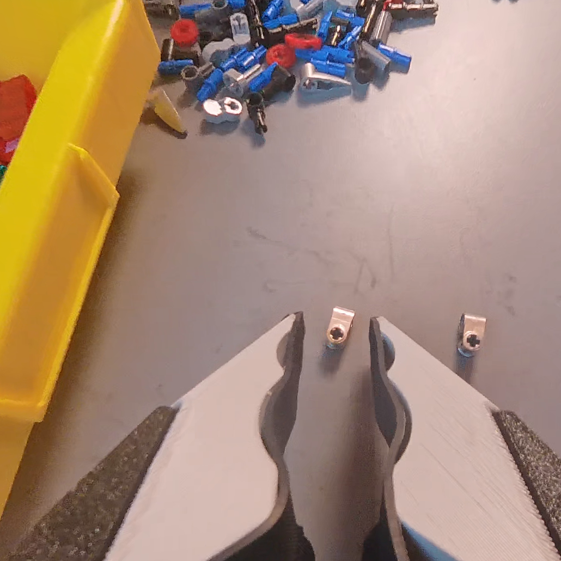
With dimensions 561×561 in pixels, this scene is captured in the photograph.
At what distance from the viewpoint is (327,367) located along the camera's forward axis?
15.8cm

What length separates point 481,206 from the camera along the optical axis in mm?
180

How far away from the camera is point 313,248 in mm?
181

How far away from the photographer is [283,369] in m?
0.107

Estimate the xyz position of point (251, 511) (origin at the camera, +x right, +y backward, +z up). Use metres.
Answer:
(-0.005, -0.068, -0.039)

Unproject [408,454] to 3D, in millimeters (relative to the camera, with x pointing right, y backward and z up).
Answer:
(25, -77, -34)

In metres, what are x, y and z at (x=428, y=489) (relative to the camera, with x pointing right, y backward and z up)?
(0.026, -0.068, -0.037)

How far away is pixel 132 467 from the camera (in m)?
0.080

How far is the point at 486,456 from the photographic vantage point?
74 millimetres

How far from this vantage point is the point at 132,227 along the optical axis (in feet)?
0.641

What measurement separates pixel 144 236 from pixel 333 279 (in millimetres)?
78

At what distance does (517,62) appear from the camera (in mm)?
210

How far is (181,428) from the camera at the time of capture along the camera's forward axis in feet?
0.294
